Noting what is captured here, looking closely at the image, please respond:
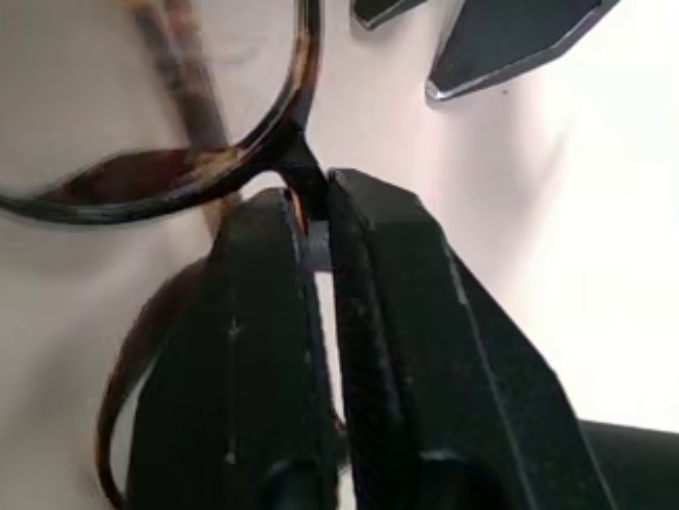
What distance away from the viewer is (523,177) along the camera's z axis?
0.845 ft

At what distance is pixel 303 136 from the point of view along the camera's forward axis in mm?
109

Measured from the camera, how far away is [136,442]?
0.063m

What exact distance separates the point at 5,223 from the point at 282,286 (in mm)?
38

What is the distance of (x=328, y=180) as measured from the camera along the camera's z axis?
99 mm

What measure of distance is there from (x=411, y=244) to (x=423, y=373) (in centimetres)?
1.6

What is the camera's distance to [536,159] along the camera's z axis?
267 millimetres

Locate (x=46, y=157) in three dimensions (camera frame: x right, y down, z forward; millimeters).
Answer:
(-35, -11, 93)

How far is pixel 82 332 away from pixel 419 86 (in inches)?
4.41

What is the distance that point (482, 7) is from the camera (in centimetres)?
18.1

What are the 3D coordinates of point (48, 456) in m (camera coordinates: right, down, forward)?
(-0.036, 0.025, 0.100)

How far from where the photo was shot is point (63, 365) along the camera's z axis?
0.329 feet

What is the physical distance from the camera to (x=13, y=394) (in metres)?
0.095

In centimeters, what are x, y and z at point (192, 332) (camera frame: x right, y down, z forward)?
(-1.2, 0.6, 6.9)

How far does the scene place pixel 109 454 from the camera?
4.26 inches
